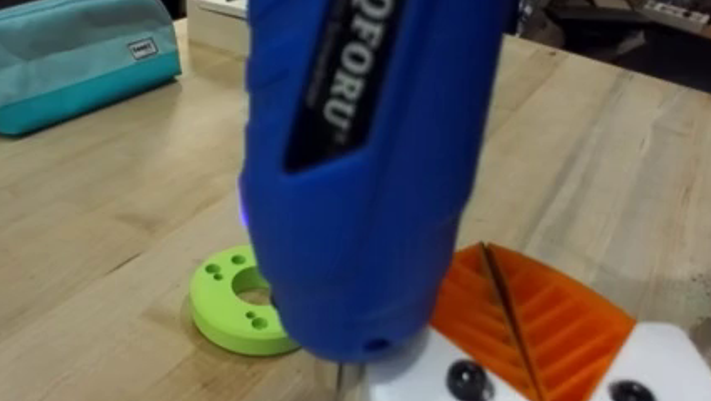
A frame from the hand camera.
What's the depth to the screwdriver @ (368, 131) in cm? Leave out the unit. 8.7
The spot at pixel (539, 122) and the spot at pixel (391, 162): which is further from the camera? spot at pixel (539, 122)
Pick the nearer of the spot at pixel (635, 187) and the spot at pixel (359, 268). spot at pixel (359, 268)
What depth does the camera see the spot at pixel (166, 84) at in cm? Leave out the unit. 64.8
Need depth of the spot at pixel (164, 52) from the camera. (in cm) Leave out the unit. 63.2
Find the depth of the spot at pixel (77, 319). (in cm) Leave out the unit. 36.5
